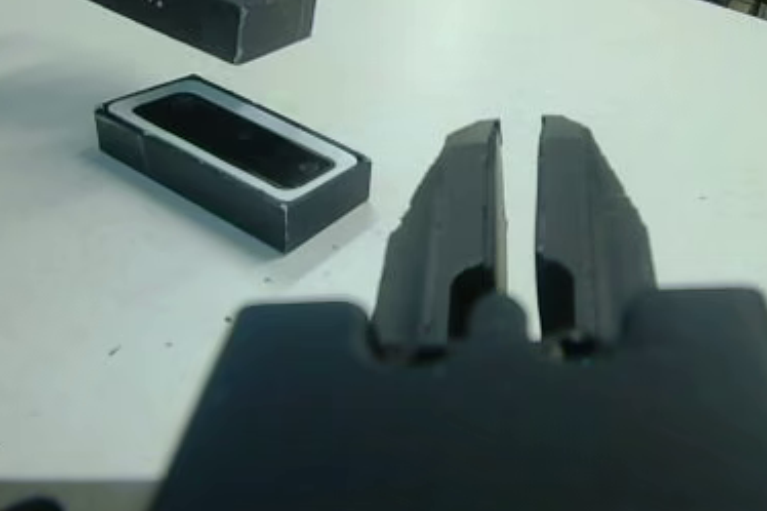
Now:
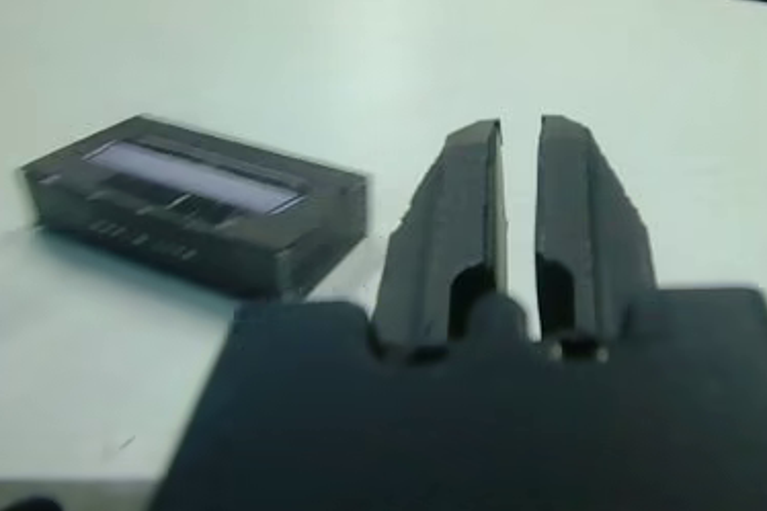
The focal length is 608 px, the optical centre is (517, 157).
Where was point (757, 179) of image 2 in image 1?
[758, 214]
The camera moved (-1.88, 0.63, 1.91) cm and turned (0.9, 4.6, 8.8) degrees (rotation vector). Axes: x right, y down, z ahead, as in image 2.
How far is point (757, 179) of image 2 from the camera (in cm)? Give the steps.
Same point in image 1: (758, 214)
Lens distortion: small
With the camera's turn undone = (758, 214) rotated by (-0.9, -4.6, -8.8) degrees = (710, 189)
Parallax in x = 710 - 757 = -47 px
Pixels from centre = 710 - 517 = 193 px
Depth = (focal length × move right - pixels from centre × move ahead) / parallax = (608 × (-1.88) - 193 × 1.91) / (-47) = (-1143.04 - 368.63) / (-47) = -1511.67 / (-47) = 32.2 cm
